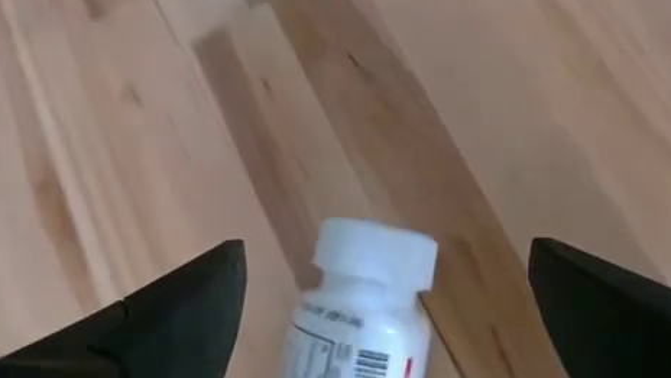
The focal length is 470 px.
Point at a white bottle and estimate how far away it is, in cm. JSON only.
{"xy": [363, 329], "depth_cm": 14.2}
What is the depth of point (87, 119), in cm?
23.0
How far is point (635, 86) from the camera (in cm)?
19.1
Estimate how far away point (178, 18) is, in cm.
23.2
